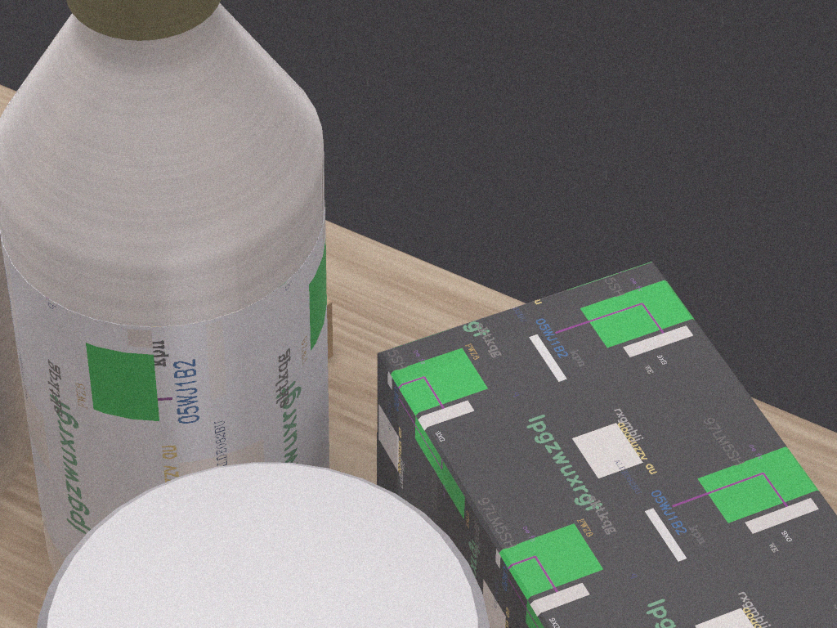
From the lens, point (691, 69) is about 167 cm away.
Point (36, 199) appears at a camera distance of 50 cm.
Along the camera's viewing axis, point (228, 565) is 43 cm out.
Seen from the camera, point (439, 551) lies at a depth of 43 cm.
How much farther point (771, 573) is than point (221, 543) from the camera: 9 cm.
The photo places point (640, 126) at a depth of 163 cm.
